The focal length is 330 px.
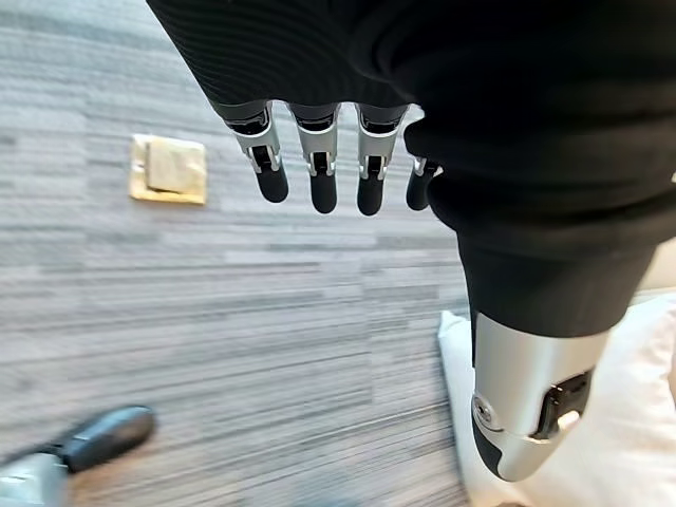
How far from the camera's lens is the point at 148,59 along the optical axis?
22.69 inches

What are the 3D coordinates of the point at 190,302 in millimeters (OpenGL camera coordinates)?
(-259, -49, -547)

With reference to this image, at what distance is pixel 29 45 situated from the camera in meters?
0.50

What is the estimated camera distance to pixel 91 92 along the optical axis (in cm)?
53.2

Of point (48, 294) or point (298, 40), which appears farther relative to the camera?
point (48, 294)

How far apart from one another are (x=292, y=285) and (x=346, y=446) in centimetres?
31.9

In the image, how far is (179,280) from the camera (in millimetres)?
545

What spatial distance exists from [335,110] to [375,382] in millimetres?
608

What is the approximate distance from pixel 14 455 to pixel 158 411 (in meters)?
0.17

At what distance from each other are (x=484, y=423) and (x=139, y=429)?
563 mm

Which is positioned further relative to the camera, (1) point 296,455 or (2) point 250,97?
(1) point 296,455

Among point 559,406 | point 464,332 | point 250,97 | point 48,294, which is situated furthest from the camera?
point 464,332

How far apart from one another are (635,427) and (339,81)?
63.8cm

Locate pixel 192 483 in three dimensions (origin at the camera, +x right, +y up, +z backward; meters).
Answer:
(-0.239, -0.325, -0.511)

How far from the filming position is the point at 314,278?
2.115 feet

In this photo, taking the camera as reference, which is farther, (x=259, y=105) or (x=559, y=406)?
(x=259, y=105)

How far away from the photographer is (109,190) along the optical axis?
1.709ft

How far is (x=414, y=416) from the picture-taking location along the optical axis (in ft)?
2.27

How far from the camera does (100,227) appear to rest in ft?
1.67

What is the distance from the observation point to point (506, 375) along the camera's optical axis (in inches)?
2.48

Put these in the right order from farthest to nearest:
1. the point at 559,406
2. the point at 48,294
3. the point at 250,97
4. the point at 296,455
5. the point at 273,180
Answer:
1. the point at 296,455
2. the point at 48,294
3. the point at 273,180
4. the point at 250,97
5. the point at 559,406

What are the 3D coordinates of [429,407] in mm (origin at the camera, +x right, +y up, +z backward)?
(177, -288, -709)

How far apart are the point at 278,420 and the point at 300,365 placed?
0.10 m
